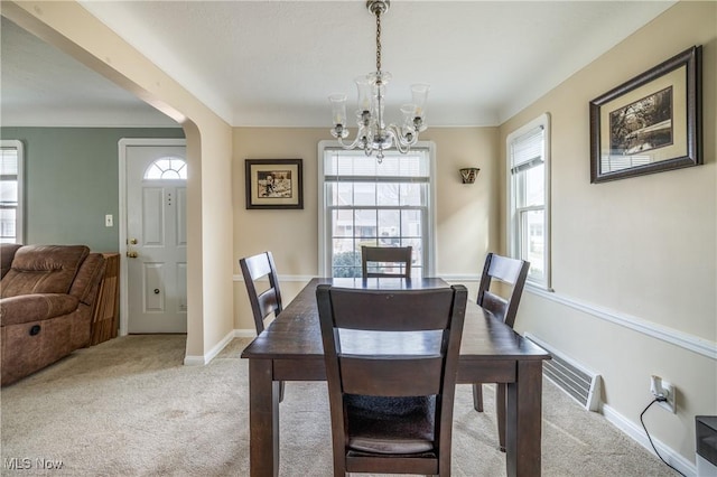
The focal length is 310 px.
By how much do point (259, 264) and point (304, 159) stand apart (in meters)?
1.80

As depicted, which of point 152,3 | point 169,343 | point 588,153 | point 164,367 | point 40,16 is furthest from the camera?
point 169,343

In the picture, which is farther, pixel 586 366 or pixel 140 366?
pixel 140 366

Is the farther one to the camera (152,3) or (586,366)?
(586,366)

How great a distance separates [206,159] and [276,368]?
91.1 inches

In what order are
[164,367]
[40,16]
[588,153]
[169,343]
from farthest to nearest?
[169,343] → [164,367] → [588,153] → [40,16]

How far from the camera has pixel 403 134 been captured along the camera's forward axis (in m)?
1.82

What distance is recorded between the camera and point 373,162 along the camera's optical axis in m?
3.39

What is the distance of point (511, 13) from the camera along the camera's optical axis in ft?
5.80

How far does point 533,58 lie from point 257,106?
2471 mm

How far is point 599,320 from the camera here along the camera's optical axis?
1.98 m

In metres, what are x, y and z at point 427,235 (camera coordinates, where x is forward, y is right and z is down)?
(3.40, 0.75, -0.03)

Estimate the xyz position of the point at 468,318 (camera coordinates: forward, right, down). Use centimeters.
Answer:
(149, 53, 38)

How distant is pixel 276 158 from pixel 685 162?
10.2ft

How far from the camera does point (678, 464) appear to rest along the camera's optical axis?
1.48 meters

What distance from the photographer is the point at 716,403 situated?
1350 millimetres

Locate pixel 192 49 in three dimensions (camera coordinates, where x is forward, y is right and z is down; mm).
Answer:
(2148, -1141, -1295)

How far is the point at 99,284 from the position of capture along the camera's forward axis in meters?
3.09

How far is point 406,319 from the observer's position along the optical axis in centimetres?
84

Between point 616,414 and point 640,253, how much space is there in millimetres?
953

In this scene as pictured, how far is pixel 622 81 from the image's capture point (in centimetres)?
180

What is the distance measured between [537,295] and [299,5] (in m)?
2.70

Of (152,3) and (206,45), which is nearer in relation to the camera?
(152,3)
